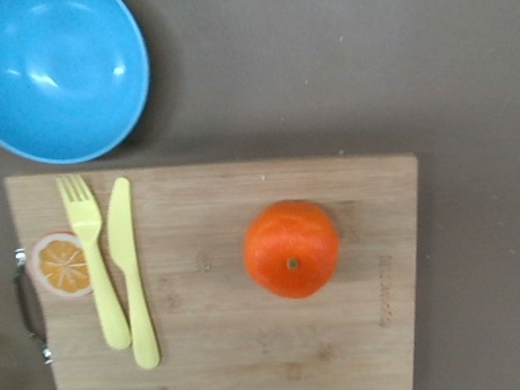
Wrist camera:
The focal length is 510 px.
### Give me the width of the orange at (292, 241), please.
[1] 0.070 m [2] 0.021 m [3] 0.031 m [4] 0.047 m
1

